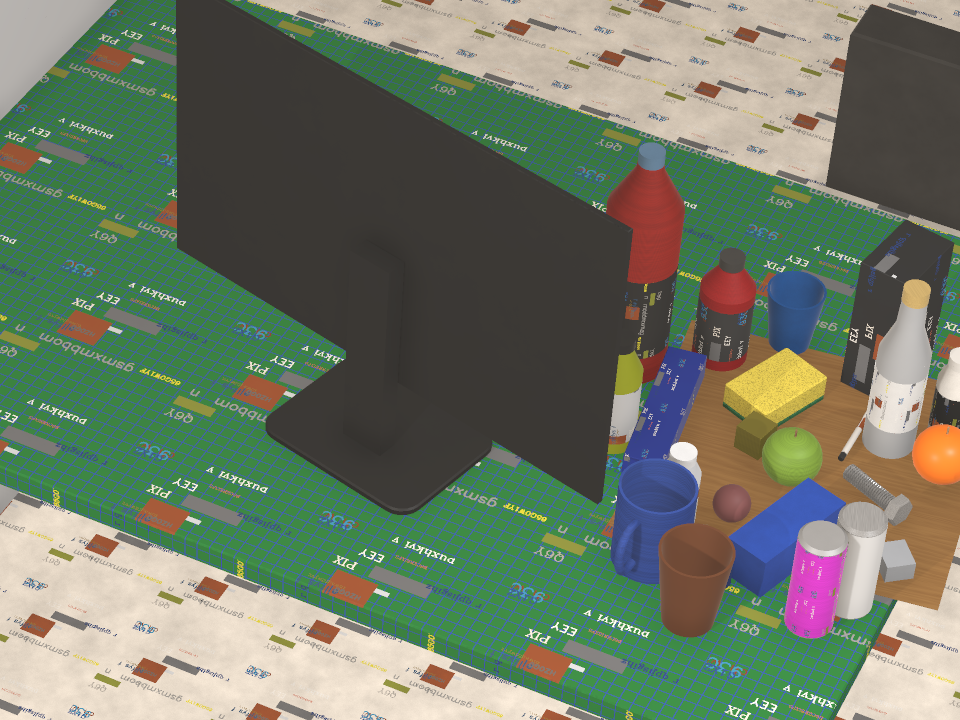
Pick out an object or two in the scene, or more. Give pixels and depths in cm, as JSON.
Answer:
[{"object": "monitor", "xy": [397, 267], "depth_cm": 358.6}, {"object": "bolt", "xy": [879, 495], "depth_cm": 374.1}]

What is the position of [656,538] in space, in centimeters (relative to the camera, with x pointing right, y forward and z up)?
(18.9, 360.2, -19.1)

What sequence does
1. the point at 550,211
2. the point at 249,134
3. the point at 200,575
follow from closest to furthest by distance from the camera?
the point at 550,211
the point at 249,134
the point at 200,575

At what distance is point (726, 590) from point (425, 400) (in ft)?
1.407

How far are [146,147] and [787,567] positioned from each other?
1.025 meters

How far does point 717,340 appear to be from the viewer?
3.880 m

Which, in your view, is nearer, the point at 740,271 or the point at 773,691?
the point at 773,691

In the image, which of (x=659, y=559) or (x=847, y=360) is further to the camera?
(x=847, y=360)

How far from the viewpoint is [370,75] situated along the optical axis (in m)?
4.292

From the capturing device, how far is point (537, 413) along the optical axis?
3.577 m

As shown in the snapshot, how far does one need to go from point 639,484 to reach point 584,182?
61.3 cm

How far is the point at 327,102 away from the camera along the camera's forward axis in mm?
3543

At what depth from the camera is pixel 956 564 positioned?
461.6 centimetres

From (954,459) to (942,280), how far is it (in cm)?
22.5

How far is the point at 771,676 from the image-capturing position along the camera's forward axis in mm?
3558

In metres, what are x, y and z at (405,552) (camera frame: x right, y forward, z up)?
(-0.081, 3.664, -0.210)

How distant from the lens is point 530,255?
11.323ft

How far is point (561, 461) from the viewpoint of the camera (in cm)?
359.1
